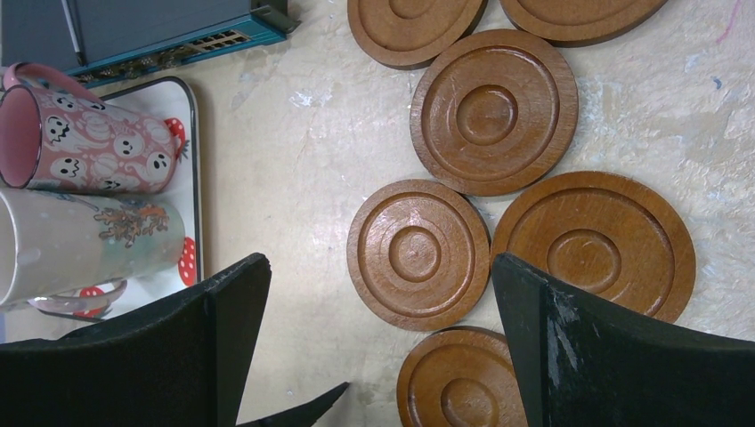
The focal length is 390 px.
**Question:** Could you estimate how far the coaster located at (x=496, y=98) is from the camera?
(A) 25.6 centimetres
(B) 46.1 centimetres
**Answer:** (A)

**Question:** How wide is the coaster located at (x=496, y=98) where the fingers would close on it?
(A) 5.3 centimetres
(B) 10.7 centimetres
**Answer:** (B)

